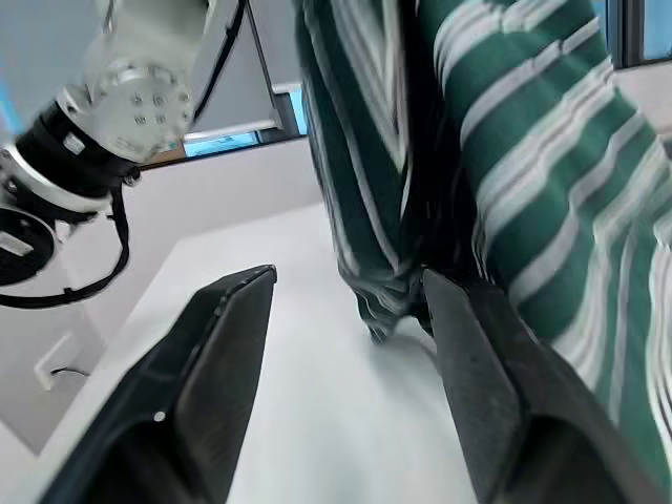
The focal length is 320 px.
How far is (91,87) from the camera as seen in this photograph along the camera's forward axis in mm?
203

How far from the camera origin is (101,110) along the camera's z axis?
20.6cm

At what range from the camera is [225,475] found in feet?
0.216

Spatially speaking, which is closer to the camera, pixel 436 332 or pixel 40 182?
pixel 436 332

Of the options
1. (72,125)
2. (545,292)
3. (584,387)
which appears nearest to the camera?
(584,387)

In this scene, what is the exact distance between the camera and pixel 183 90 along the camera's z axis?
21.6 cm

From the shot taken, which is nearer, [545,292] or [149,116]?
[545,292]

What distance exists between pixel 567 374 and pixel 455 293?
2.5 centimetres

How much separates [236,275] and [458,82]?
0.076 m

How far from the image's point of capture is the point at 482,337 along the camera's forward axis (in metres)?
0.060

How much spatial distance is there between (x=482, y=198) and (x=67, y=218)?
0.270 metres

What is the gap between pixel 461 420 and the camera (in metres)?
0.071

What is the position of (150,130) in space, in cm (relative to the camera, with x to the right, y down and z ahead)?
(-12.9, -9.5, 22.0)

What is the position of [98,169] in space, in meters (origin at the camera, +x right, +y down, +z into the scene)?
(-0.165, -0.068, 0.219)

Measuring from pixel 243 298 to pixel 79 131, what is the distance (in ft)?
0.724

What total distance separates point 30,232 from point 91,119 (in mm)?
87

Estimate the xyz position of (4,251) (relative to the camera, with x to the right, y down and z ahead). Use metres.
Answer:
(-0.220, -0.011, 0.207)

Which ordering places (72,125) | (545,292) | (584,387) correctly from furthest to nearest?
1. (72,125)
2. (545,292)
3. (584,387)

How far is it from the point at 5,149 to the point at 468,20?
0.276m

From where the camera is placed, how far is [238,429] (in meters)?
0.072

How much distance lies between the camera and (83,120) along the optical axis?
0.206 m

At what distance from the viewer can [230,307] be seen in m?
0.068

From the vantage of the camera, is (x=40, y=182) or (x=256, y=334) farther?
(x=40, y=182)
